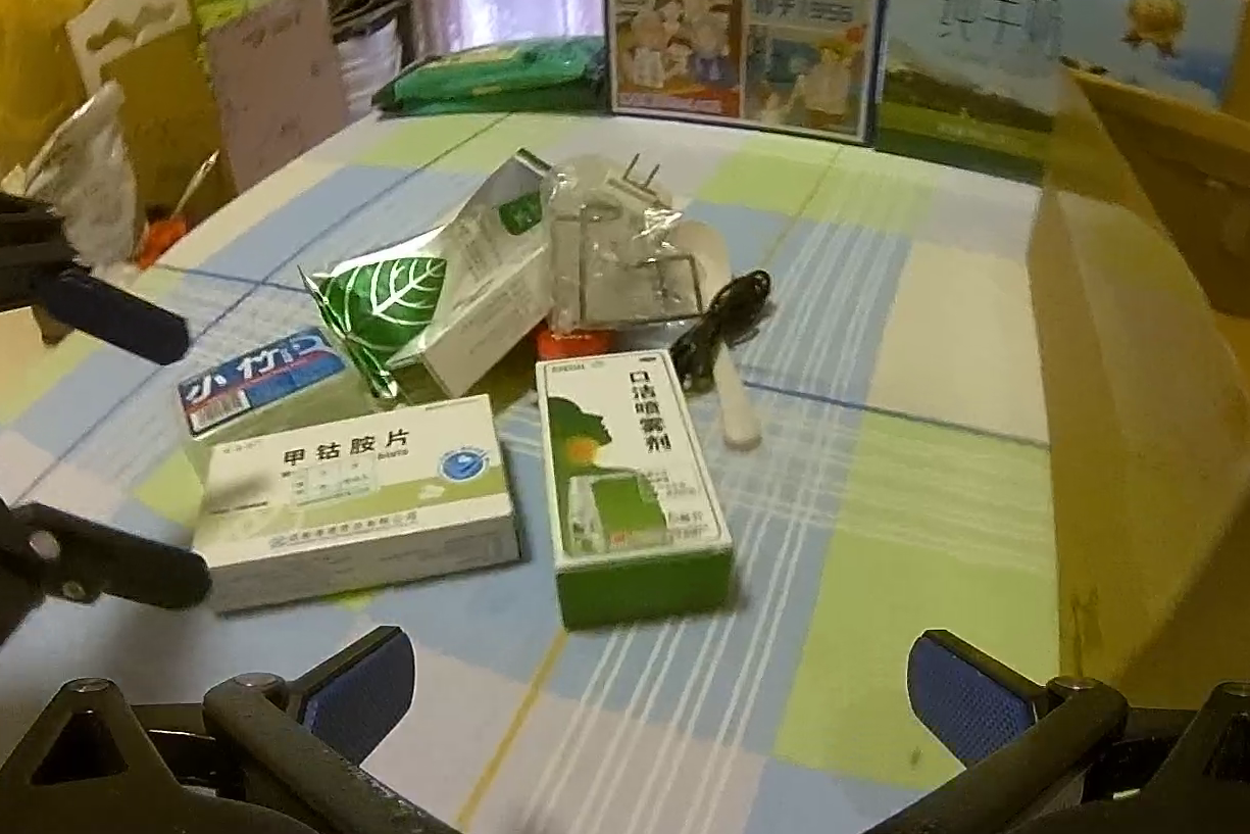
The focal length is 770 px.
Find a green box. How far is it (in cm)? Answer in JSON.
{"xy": [637, 518], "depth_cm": 24.5}
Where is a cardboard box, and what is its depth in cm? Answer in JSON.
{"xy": [404, 494], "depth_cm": 26.0}
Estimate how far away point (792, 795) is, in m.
0.203
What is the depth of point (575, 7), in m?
1.426
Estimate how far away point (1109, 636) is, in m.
0.190
